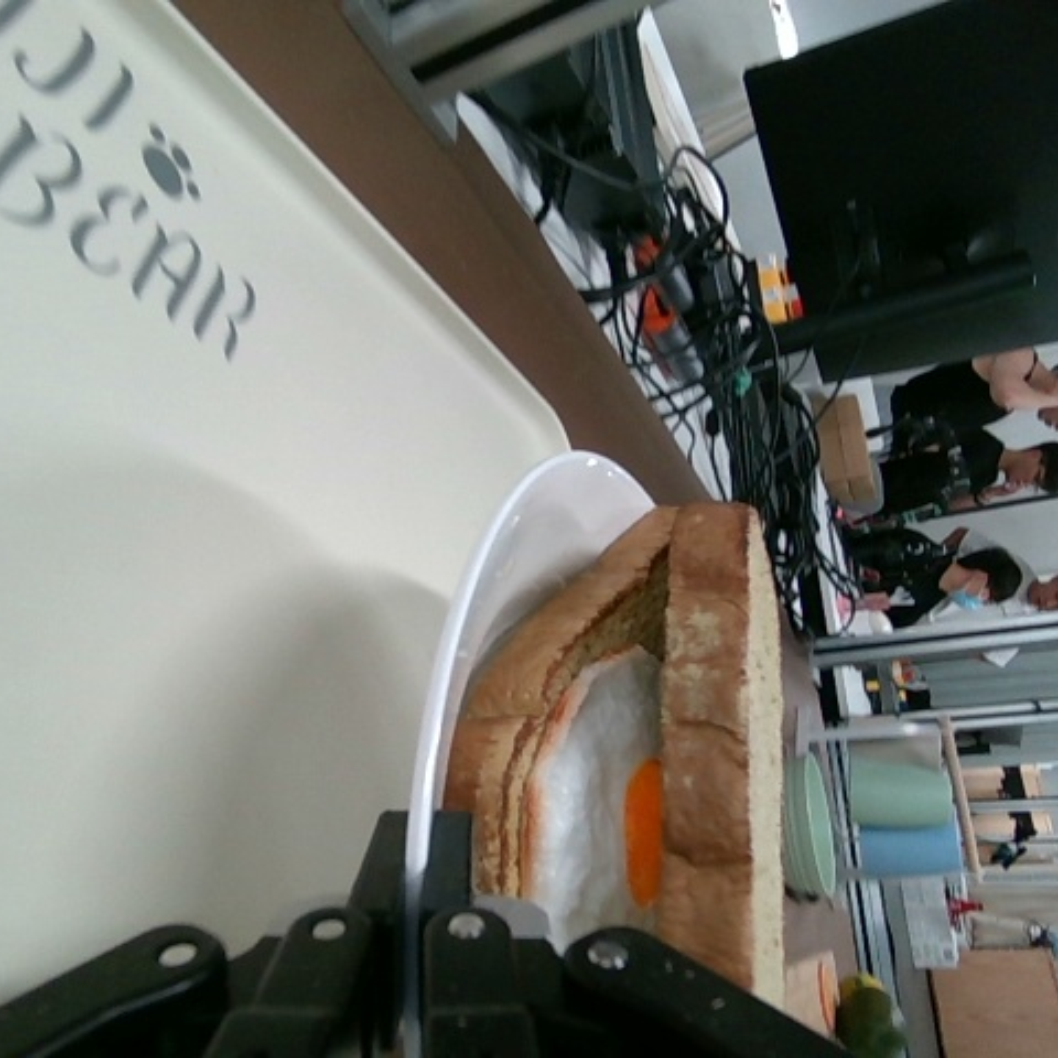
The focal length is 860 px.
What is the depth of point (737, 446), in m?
0.95
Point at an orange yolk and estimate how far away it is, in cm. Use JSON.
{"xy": [642, 829], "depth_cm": 20.2}
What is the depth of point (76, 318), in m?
0.20
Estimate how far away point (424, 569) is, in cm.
31.8
